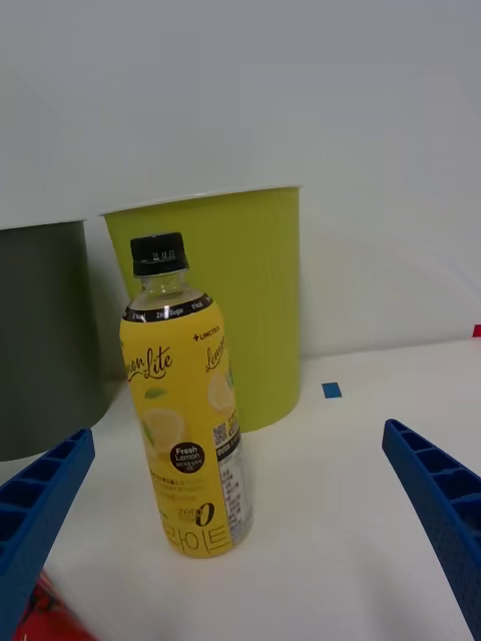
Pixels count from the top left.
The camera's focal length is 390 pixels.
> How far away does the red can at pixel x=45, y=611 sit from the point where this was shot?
0.180m.
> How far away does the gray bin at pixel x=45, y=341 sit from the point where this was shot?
0.393m.
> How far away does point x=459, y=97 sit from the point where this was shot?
0.451m.
